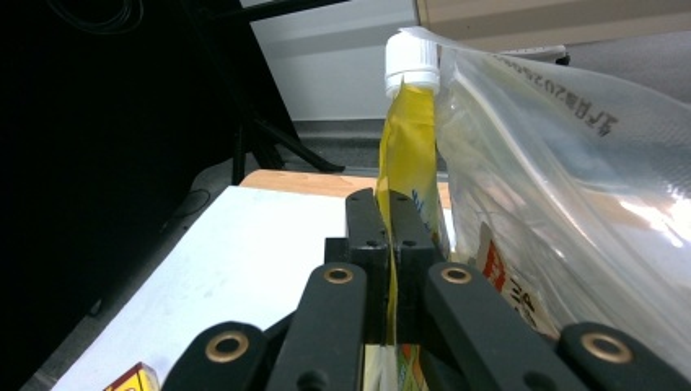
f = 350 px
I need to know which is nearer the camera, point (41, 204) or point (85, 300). point (41, 204)
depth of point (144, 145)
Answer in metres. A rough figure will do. about 1.4 m
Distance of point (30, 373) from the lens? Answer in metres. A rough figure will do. about 1.2 m
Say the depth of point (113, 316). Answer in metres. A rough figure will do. about 1.3 m
